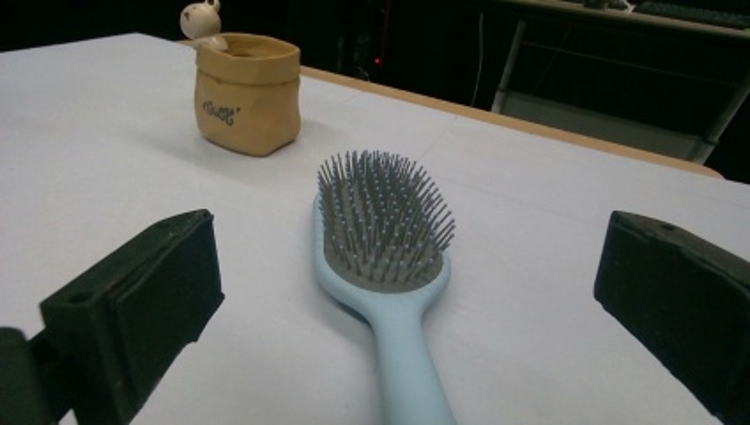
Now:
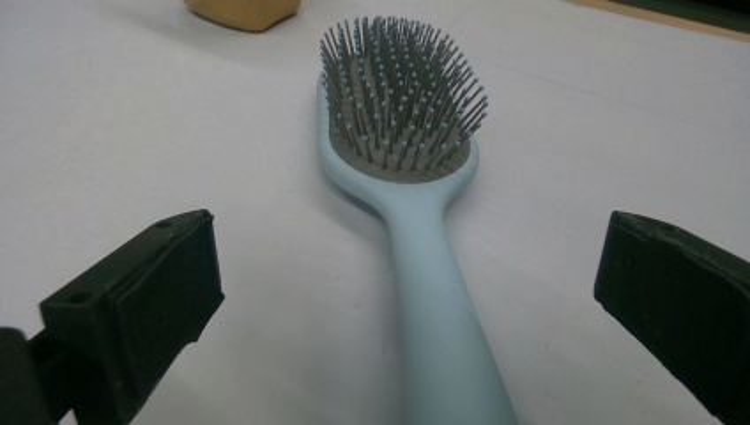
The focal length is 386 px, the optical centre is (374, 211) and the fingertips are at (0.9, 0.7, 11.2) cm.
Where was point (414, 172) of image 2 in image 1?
[396, 283]
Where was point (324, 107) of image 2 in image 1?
[319, 225]
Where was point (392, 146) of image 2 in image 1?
[377, 262]
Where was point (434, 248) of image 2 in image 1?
[413, 351]
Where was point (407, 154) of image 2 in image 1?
[390, 269]
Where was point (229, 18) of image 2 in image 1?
[237, 144]
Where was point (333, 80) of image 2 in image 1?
[328, 205]
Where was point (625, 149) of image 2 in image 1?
[577, 254]
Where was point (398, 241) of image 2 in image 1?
[382, 342]
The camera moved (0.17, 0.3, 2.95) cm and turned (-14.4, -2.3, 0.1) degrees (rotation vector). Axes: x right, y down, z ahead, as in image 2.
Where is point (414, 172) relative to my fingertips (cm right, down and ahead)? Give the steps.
Same point in image 1: (396, 283)
Lens distortion: small
Corrected for the turn = (396, 283) rotated by (14.4, 2.3, -0.1) degrees = (411, 185)
Disparity in y = 185 - 172 = 13 px
Pixels from centre = 185 - 211 = -26 px
Depth = (focal length * move down - pixels from centre * move ahead) / disparity = (386 * 0.3 - (-26) * 2.95) / 13 = (115.8 - (-76.7)) / 13 = 192.5 / 13 = 14.8 cm
Right of the camera = (x - centre x) * depth / focal length = (414 - 374) * 14.8 / 386 = 1.5 cm
Down from the camera = (y - centre y) * depth / focal length = (172 - 211) * 14.8 / 386 = -1.5 cm
From the fingertips = (right, down, depth) - fingertips = (1.5, -1.5, 14.8) - (0.9, 0.7, 11.2) = (0.6, -2.2, 3.6) cm
If I closed now, would that point be between the fingertips? no
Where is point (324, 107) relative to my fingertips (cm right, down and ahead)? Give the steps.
Same point in image 1: (319, 225)
Lens distortion: small
Corrected for the turn = (319, 225) rotated by (14.4, 2.3, -0.1) degrees = (334, 127)
Disparity in y = 127 - 107 = 20 px
Pixels from centre = 127 - 211 = -84 px
Depth = (focal length * move down - pixels from centre * move ahead) / disparity = (386 * 0.3 - (-84) * 2.95) / 20 = (115.8 - (-247.8)) / 20 = 363.6 / 20 = 18.2 cm
Right of the camera = (x - centre x) * depth / focal length = (324 - 374) * 18.2 / 386 = -2.4 cm
Down from the camera = (y - centre y) * depth / focal length = (107 - 211) * 18.2 / 386 = -4.9 cm
From the fingertips = (right, down, depth) - fingertips = (-2.4, -4.9, 18.2) - (0.9, 0.7, 11.2) = (-3.3, -5.6, 7.0) cm
If I closed now, would that point be between the fingertips? no
